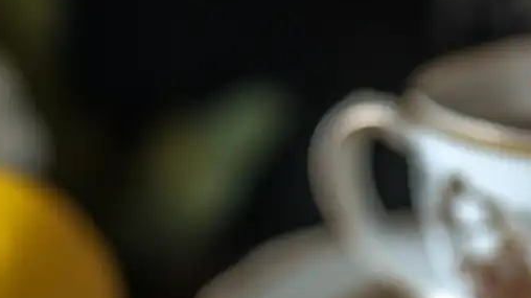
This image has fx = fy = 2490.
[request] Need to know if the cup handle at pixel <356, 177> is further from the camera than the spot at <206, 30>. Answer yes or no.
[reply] no
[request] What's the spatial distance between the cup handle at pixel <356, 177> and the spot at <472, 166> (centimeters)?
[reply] About 5cm, straight-line.
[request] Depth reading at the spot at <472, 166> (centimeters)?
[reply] The spot at <472, 166> sits about 51cm away.
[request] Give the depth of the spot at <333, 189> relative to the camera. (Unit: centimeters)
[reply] 55cm, roughly.
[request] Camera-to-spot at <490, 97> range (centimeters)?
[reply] Roughly 55cm.
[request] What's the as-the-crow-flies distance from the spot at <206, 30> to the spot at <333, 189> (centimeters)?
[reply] They're about 13cm apart.
